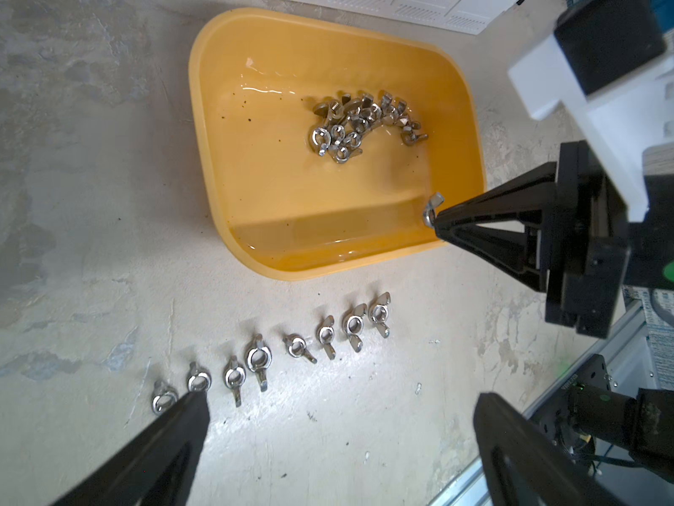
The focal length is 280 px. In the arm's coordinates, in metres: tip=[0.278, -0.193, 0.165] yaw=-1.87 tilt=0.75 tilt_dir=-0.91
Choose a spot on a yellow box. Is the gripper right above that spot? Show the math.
Yellow box: at (308, 216)
Where the gripper would land: (260, 339)
Gap right in the image ≈ 0.041 m
Gap up in the image ≈ 0.094 m
Image right, in the arm's axes = (cos(yaw), sin(yaw)) = (cos(-1.87), sin(-1.87)) = (-0.295, -0.956)
Image up, in the arm's axes = (-sin(yaw), cos(yaw)) = (0.956, -0.295)
Move = gap right × image right + gap up × image up = 0.041 × (-0.295, -0.956) + 0.094 × (0.956, -0.295) = (0.078, -0.067) m
Target = tip + move = (0.278, -0.193) + (0.078, -0.067) = (0.356, -0.260) m
Distance to move = √(0.078² + (-0.067)²) = 0.103 m
Lined up (within 0.02 m)? 0.103 ≥ 0.02, so no
